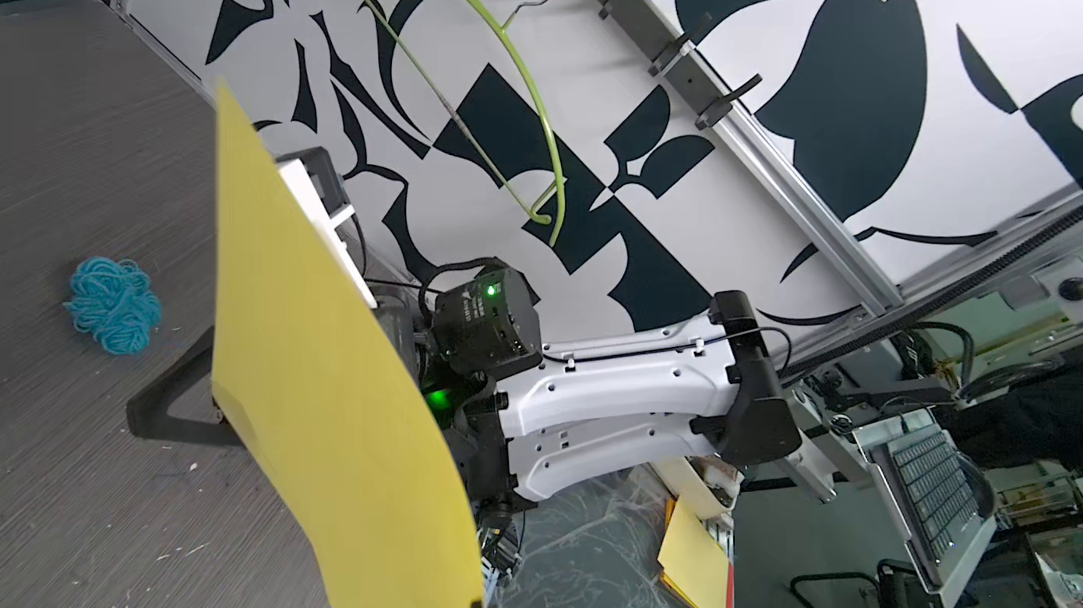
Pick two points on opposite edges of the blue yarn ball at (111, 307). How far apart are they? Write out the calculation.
Real size ≈ 8.0 cm
Edge pixels: (92, 334), (139, 269)
Size in pixels = √((139 - 92)² + (334 - 269)²) = 80 px
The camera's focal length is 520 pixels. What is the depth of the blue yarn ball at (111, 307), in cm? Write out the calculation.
Depth = focal length · real size / size in pixels = 520 · 8.0 / 80 = 52.0 cm
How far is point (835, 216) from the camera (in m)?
0.602
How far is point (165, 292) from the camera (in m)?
0.579
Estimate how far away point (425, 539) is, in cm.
9.5
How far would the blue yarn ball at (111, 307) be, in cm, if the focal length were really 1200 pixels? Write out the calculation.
Depth = focal length · real size / size in pixels = 1200 · 8.0 / 80 = 120.0 cm
